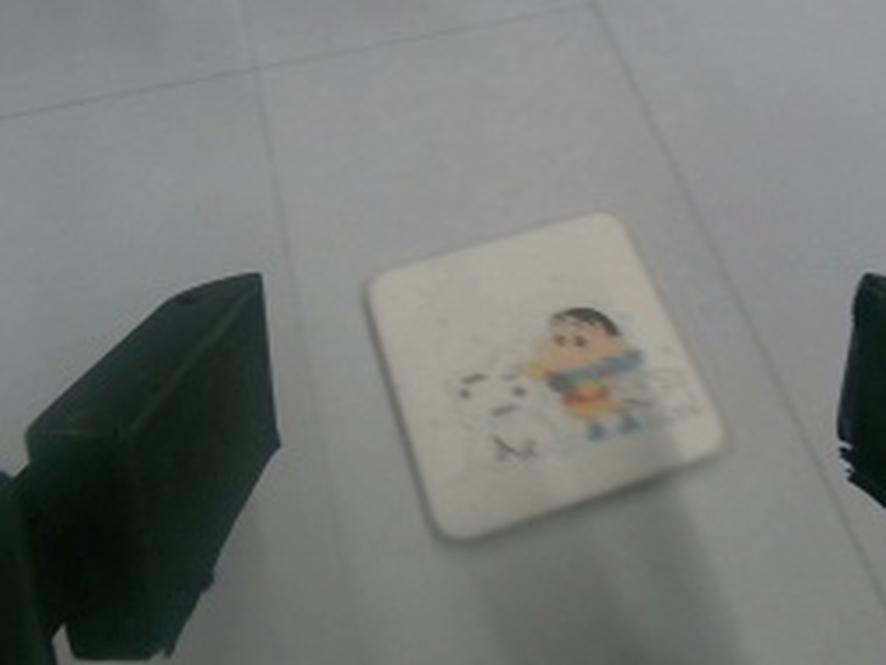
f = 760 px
Prompt: Does the card surpass 0.07 m in width?
Response: no

